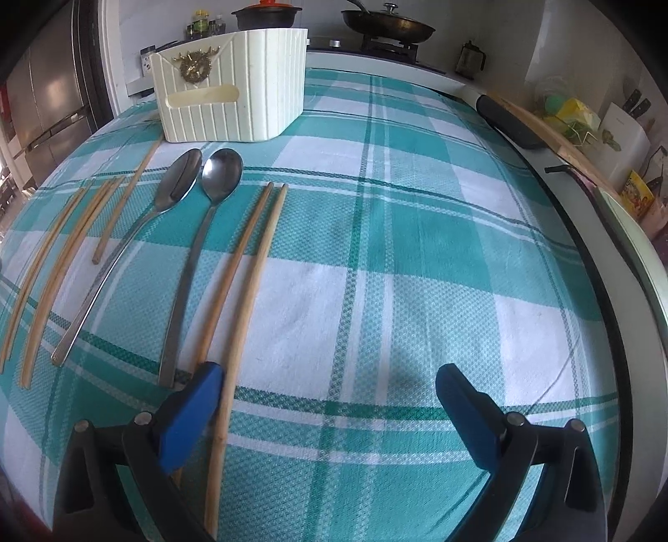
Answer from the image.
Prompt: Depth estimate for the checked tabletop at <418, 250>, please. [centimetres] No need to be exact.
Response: 16 cm

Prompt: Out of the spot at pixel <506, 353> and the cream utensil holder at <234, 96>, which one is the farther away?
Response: the cream utensil holder at <234, 96>

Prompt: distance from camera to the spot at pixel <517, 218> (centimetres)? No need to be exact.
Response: 20 cm

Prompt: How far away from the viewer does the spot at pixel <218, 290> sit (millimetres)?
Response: 135 mm

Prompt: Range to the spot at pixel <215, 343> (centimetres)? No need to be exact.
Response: 12 cm

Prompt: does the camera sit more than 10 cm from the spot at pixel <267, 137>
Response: yes

